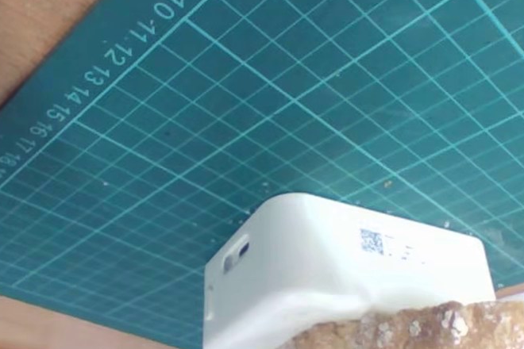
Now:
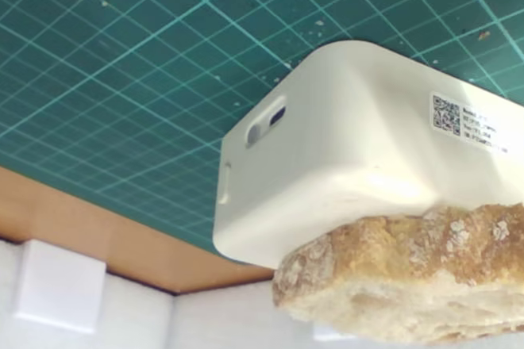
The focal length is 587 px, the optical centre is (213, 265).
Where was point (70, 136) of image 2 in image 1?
[81, 274]
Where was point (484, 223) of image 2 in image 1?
[403, 323]
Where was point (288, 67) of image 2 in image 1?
[247, 213]
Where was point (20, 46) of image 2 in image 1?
[42, 215]
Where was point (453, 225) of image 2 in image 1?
[380, 327]
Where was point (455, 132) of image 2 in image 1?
[379, 253]
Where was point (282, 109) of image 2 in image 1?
[247, 244]
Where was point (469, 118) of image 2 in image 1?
[390, 241]
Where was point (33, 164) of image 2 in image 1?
[51, 298]
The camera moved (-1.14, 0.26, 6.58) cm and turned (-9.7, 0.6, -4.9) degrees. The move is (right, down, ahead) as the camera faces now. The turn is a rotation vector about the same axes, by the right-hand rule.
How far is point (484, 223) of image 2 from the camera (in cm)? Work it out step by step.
Match in image 1: (403, 323)
Lens distortion: small
With the camera's turn undone = (403, 323) rotated by (9.7, -0.6, 4.9) degrees = (394, 239)
Parallax in x = 394 − 484 = -90 px
Pixels from centre = 394 − 213 = 181 px
Depth = (focal length × move right − pixels from centre × move ahead) ÷ parallax = (587 × (-1.14) − 181 × 6.58) ÷ (-90) = (-669.18 − 1190.98) ÷ (-90) = -1860.16 ÷ (-90) = 20.7 cm
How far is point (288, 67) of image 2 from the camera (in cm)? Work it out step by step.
Match in image 1: (247, 213)
Lens distortion: small
With the camera's turn undone = (247, 213) rotated by (9.7, -0.6, 4.9) degrees = (251, 113)
Parallax in y = 113 − 67 = 46 px
Pixels from centre = 113 − 265 = -152 px
Depth = (focal length × move down − pixels from centre × move ahead) ÷ parallax = (587 × 0.26 − (-152) × 6.58) ÷ 46 = (152.62 − (-1000.16)) ÷ 46 = 1152.78 ÷ 46 = 25.1 cm
